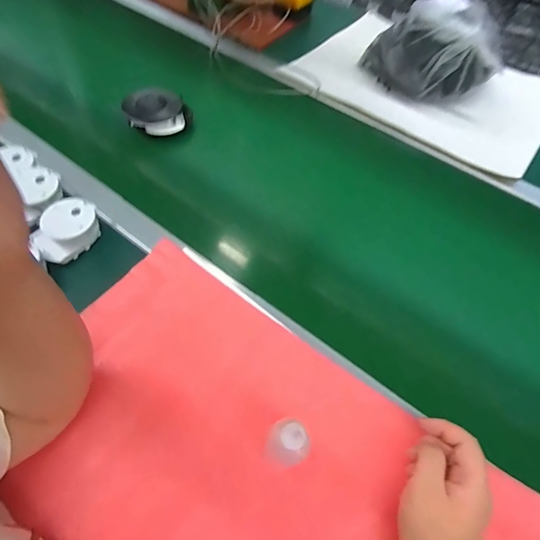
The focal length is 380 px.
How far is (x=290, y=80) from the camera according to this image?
0.74 metres

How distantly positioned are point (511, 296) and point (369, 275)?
272 millimetres

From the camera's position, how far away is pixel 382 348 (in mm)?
848

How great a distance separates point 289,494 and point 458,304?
23.31 inches

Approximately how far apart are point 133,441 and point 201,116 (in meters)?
0.66

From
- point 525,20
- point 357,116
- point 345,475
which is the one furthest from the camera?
point 525,20

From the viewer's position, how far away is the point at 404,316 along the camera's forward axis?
83.5cm

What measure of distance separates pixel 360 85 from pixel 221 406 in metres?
0.69

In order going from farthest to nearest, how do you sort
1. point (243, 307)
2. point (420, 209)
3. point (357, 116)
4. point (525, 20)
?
point (525, 20) > point (420, 209) > point (357, 116) > point (243, 307)

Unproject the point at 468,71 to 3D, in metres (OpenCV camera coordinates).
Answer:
(0.356, -0.355, 0.688)

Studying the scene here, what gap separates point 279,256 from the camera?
33.68 inches

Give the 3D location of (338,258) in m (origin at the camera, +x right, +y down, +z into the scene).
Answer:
(0.153, -0.025, 0.855)

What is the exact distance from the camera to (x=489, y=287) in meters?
0.76

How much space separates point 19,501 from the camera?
31.7 cm

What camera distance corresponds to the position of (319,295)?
0.88m

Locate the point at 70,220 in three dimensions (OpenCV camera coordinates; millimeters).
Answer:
(-247, -62, 476)

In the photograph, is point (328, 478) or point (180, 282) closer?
point (328, 478)

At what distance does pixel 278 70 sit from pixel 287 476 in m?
0.72

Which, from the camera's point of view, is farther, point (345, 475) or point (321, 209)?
point (321, 209)

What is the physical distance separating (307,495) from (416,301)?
580 millimetres

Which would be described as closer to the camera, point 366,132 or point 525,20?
point 366,132

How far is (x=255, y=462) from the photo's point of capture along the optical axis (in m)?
0.36

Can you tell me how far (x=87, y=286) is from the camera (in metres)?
0.49
